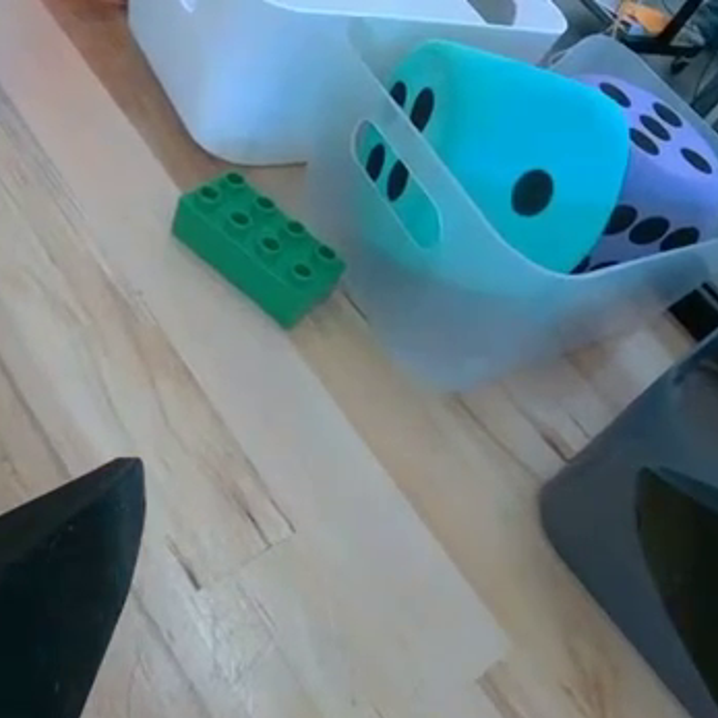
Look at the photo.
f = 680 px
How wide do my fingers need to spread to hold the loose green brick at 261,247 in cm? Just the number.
3.6
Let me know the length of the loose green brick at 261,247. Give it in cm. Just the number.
6.6
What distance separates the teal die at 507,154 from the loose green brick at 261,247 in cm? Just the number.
9.6
